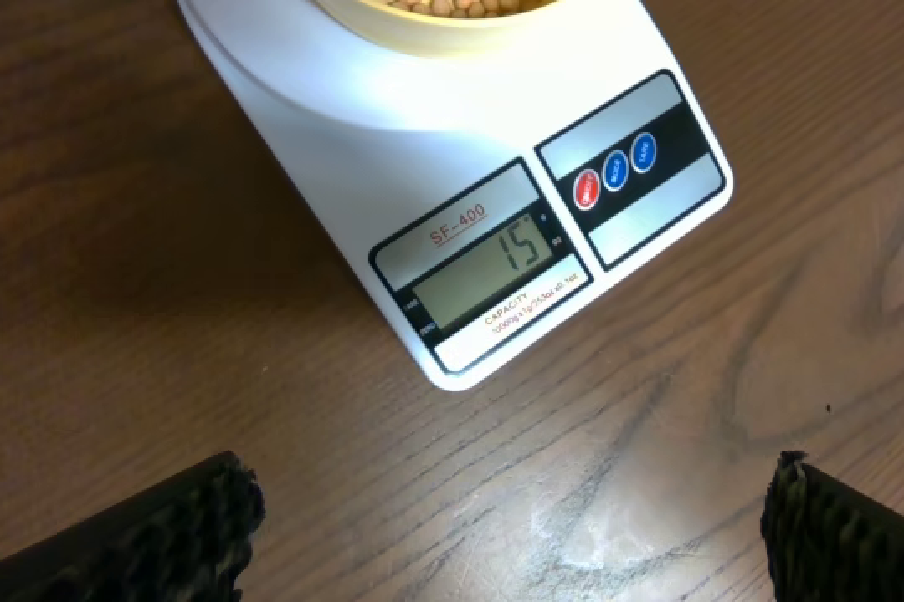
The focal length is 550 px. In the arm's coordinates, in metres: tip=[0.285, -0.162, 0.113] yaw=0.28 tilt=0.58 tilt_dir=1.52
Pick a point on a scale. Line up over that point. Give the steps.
Scale: at (312, 116)
Where the gripper would land: (448, 414)
Gap right in the image ≈ -0.050 m
Gap up in the image ≈ 0.101 m
Image right, in the arm's axes = (cos(yaw), sin(yaw)) = (cos(0.28), sin(0.28)) = (0.961, 0.276)
Image up, in the arm's axes = (-sin(yaw), cos(yaw)) = (-0.276, 0.961)
Move = gap right × image right + gap up × image up = -0.050 × (0.961, 0.276) + 0.101 × (-0.276, 0.961) = (-0.076, 0.083) m
New position = tip + move = (0.285, -0.162) + (-0.076, 0.083) = (0.209, -0.079) m
Distance to move = √((-0.076)² + 0.083²) = 0.113 m
Already lined up (within 0.02 m)? 0.113 ≥ 0.02, so no
